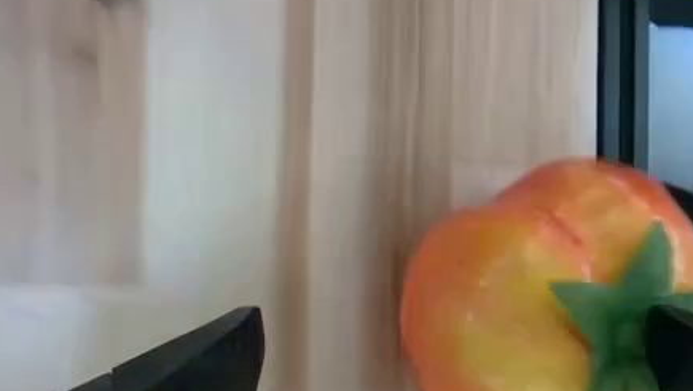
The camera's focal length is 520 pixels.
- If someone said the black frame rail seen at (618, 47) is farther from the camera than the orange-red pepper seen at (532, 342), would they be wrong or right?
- right
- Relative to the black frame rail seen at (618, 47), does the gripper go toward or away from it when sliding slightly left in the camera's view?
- away from
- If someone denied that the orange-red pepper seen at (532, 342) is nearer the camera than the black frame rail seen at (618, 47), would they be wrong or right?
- wrong
